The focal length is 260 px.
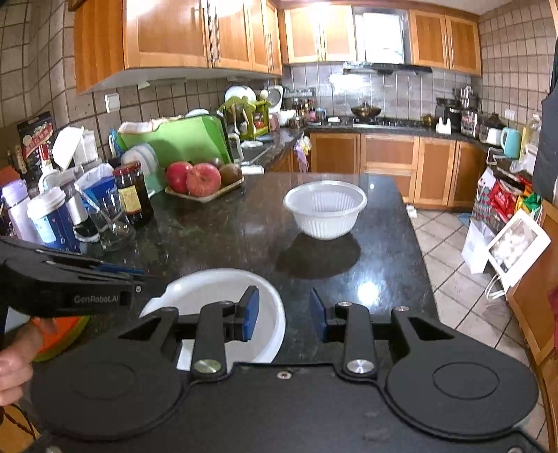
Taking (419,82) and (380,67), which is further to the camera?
(419,82)

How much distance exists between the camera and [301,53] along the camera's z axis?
2323 mm

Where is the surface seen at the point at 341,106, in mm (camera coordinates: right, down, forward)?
(663, -1465, 2832)

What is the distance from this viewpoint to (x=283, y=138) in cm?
203.6

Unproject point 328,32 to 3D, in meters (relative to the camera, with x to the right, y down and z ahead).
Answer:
(0.438, -2.059, 2.138)

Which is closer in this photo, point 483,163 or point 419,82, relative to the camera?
point 483,163

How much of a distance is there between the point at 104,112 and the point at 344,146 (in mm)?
2160

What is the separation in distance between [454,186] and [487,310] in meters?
1.505

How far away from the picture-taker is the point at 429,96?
8.042ft

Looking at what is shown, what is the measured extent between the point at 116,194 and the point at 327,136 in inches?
90.31

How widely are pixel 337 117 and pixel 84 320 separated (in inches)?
118.76

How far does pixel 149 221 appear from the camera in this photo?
52.7cm

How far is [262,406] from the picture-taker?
0.044m

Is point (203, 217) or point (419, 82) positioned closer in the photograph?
point (203, 217)

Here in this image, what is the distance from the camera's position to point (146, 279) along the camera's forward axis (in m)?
0.184

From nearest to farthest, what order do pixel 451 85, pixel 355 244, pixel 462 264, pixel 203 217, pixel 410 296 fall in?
1. pixel 410 296
2. pixel 355 244
3. pixel 203 217
4. pixel 462 264
5. pixel 451 85

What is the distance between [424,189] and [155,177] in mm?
2623

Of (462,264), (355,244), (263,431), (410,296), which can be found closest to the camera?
(263,431)

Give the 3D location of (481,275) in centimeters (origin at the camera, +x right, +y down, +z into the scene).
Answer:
(156.5, 37.1, 163.7)

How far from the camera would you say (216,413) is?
4.1 centimetres

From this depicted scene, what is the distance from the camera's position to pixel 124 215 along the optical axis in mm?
461

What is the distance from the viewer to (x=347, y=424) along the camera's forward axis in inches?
1.53

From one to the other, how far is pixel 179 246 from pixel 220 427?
429 mm
